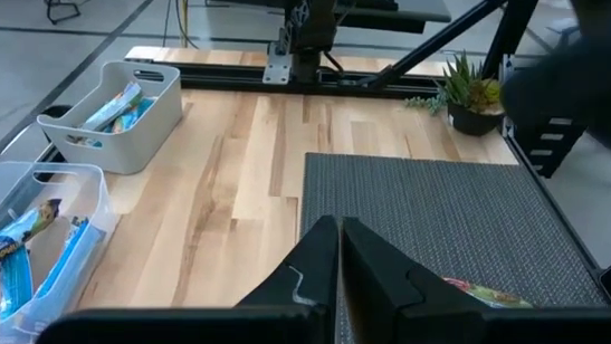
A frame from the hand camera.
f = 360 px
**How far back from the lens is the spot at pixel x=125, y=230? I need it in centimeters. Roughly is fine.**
About 46 centimeters

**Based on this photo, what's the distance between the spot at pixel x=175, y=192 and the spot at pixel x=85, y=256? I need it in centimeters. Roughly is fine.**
About 14 centimeters

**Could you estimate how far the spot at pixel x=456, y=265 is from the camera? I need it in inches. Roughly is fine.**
About 17 inches

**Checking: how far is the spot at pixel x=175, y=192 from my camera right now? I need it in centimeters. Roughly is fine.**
About 51 centimeters

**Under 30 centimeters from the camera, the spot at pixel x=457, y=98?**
No

